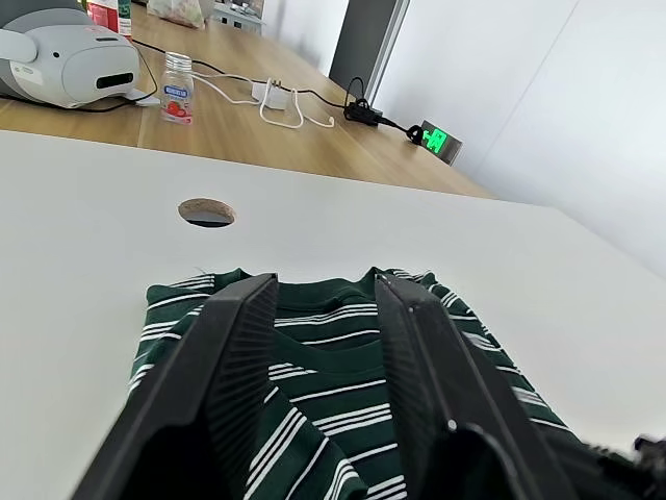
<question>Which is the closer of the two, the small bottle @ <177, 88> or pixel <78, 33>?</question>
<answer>Pixel <78, 33>, it seems.</answer>
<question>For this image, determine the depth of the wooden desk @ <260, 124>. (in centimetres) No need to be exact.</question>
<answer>Approximately 54 centimetres.</answer>
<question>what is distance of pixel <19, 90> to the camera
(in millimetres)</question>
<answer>It's roughly 313 millimetres from the lens.</answer>
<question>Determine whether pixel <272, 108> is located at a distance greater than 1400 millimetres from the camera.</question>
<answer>No</answer>
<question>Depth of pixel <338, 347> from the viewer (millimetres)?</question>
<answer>The depth is 213 millimetres.</answer>
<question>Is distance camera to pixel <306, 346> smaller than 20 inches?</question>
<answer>Yes</answer>
